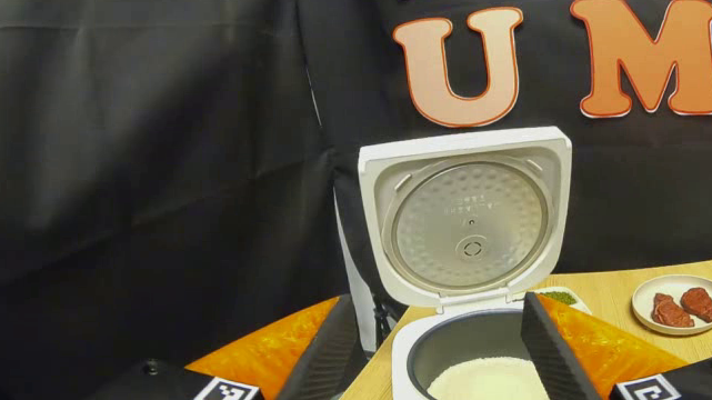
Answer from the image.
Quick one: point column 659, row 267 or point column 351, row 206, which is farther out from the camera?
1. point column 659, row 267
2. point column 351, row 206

2

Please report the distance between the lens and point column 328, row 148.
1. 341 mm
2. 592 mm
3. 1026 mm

3

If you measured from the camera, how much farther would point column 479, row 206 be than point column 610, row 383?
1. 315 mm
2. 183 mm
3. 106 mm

1

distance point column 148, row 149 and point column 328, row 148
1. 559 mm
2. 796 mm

1

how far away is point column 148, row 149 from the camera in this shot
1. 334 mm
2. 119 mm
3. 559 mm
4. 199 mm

3

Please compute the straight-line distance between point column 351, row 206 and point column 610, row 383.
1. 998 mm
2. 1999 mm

1

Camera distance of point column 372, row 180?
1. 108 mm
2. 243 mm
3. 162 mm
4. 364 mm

4

